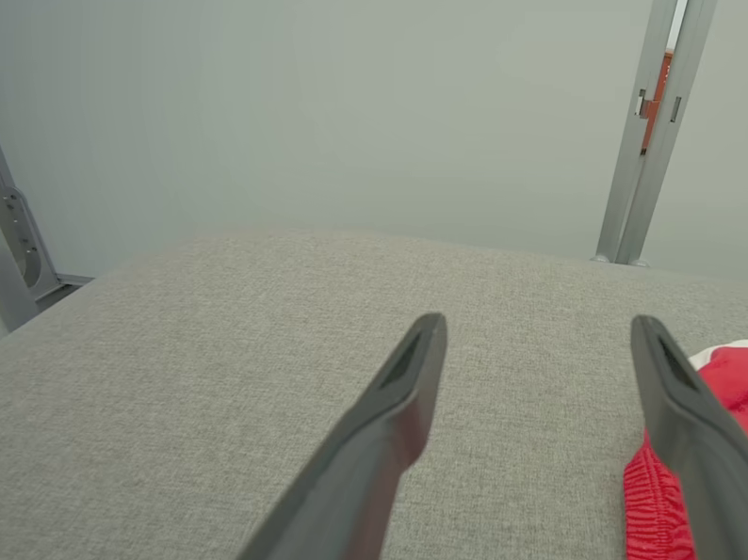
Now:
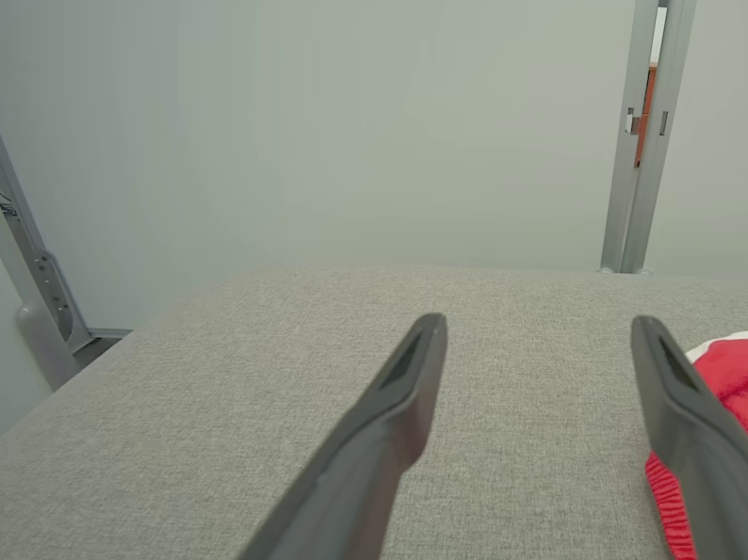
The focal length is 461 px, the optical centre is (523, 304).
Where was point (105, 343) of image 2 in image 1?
[68, 291]
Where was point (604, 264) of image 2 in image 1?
[600, 251]
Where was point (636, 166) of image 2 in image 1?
[642, 152]
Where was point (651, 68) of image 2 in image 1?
[667, 54]
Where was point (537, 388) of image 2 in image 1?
[517, 383]
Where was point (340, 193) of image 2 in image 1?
[329, 153]
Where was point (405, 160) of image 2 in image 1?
[401, 123]
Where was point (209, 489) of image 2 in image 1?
[140, 472]
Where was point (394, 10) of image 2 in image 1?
out of view
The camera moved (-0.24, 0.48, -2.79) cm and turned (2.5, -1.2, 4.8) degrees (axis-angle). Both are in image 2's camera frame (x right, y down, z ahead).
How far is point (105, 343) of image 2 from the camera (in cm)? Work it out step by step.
Match in image 1: (68, 291)
Lens distortion: too large to triangulate
Depth ~ 86.8 cm
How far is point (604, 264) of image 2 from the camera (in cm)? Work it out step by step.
Match in image 1: (600, 251)
Lens distortion: small
With the camera's turn undone = (600, 251) rotated by (-2.5, 1.2, -4.8) degrees = (606, 264)
Disparity in x = 606 - 604 = 2 px, too small to triangulate
Depth ~ 79.9 cm
